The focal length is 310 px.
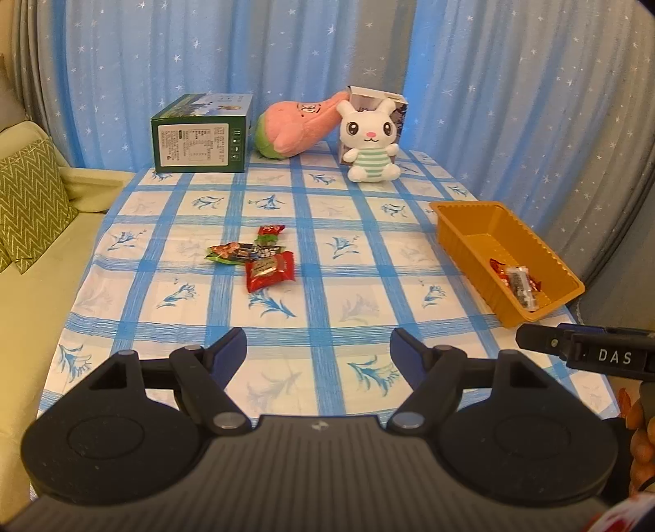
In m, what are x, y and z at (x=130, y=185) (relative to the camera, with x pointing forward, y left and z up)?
(0.537, 0.393, 0.152)

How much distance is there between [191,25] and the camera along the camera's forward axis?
66.6cm

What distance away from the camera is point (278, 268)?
0.379 meters

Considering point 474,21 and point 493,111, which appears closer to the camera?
point 474,21

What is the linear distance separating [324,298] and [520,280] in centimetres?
32.7

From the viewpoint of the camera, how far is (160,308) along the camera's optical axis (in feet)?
1.127

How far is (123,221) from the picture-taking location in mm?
449

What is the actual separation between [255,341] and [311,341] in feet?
0.214

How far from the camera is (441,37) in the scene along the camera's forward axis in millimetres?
680

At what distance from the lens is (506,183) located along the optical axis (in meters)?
0.921

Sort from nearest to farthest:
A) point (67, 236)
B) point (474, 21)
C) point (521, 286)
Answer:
point (521, 286)
point (474, 21)
point (67, 236)

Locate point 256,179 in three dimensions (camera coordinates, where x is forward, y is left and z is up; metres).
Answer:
(0.610, 0.129, 0.164)

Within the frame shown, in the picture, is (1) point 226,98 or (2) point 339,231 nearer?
(2) point 339,231

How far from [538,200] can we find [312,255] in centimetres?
102.2

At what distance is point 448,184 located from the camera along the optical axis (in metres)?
0.734

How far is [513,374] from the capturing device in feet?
0.252

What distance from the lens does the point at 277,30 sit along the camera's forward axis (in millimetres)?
698

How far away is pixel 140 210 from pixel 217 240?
0.176 m

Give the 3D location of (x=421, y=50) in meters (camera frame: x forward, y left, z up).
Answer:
(0.729, -0.306, 0.627)

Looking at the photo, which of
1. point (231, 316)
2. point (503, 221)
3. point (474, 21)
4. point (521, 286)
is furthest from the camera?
point (474, 21)

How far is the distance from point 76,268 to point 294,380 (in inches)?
35.52

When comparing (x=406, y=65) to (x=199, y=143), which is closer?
(x=199, y=143)

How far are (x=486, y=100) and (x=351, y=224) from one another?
0.676 meters
